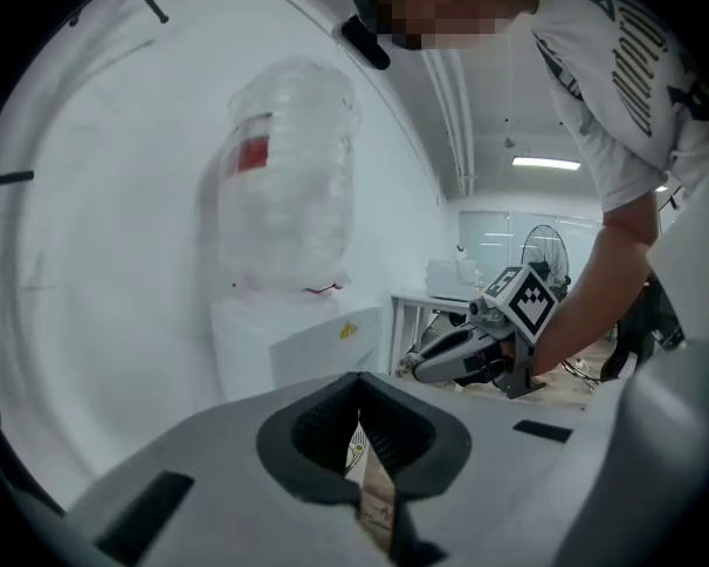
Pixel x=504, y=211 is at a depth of 280.6 centimetres.
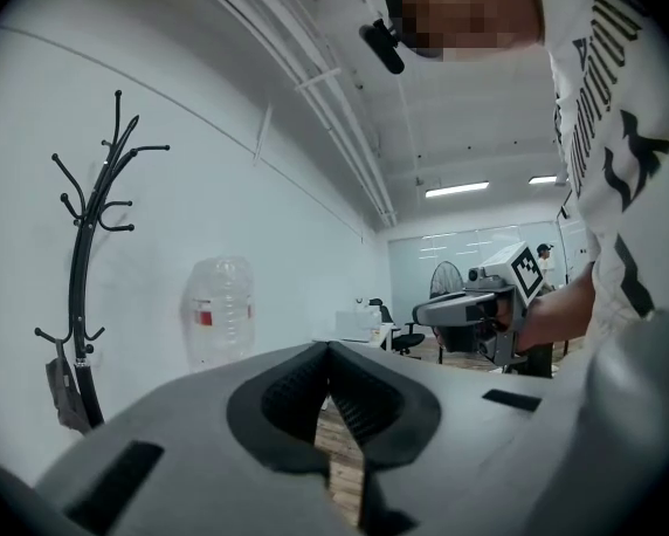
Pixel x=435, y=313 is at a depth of 20.5 centimetres.
